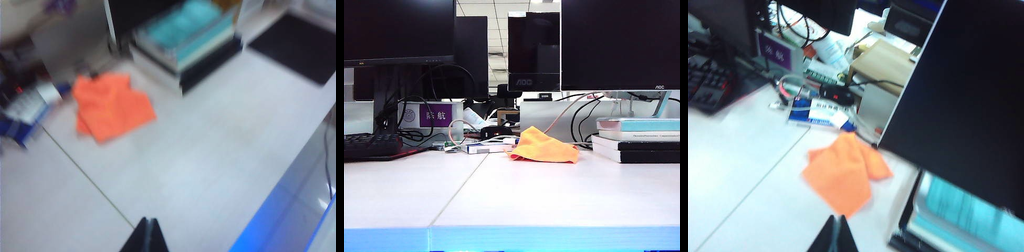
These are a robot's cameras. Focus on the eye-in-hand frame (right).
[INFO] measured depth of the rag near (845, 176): 23.2 in
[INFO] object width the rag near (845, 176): 7.4 in
